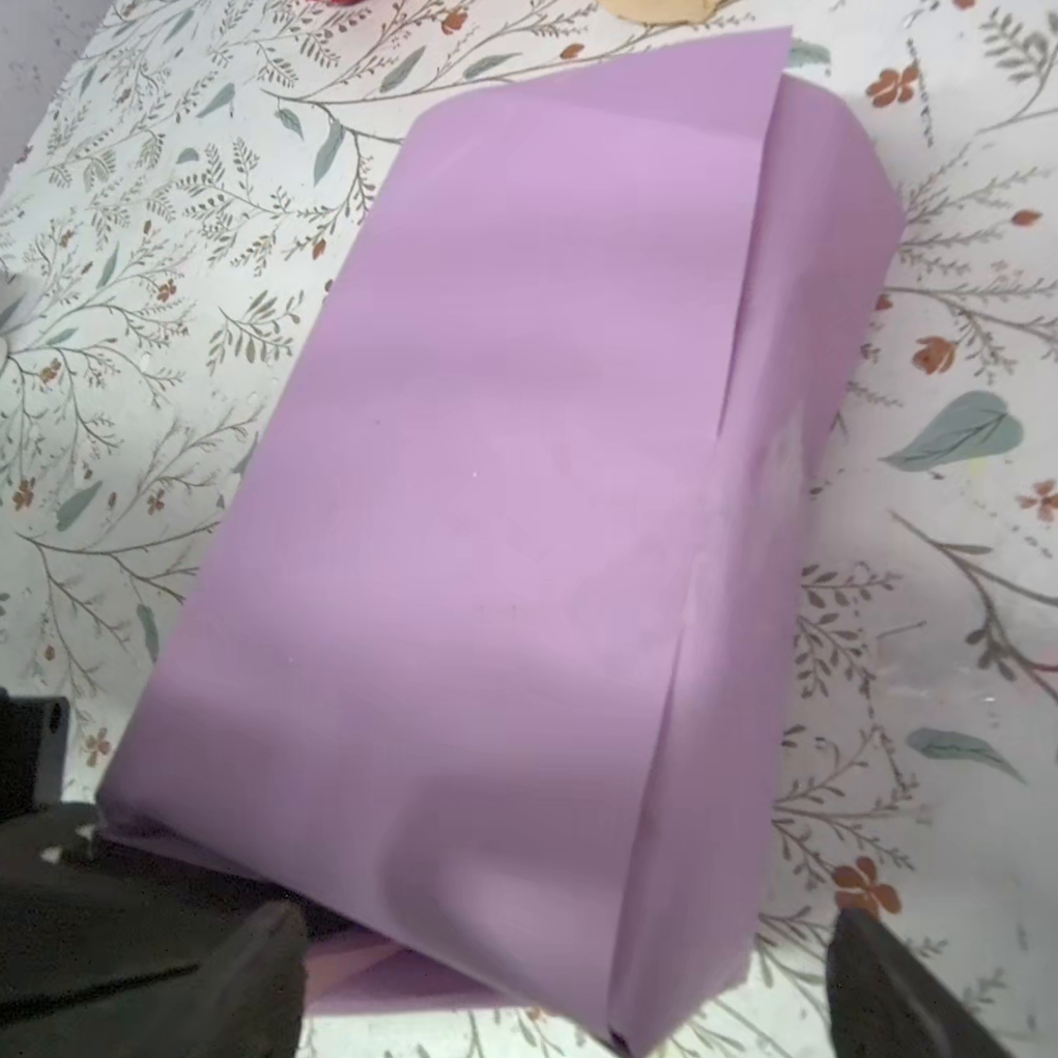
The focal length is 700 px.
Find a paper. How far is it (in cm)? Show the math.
Position in the image: (492, 486)
Opposite edges: (399, 1007), (591, 65)
Size in the image = sqrt((591 - 399)^2 + (1007 - 65)^2) = 961 px
Actual size: about 20.8 cm
Distance from the camera = focal length * actual size / size in the image = 700 * 20.8 / 961 = 15.2 cm
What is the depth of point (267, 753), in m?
0.143
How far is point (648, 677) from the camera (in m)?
0.119
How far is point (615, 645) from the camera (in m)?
0.123
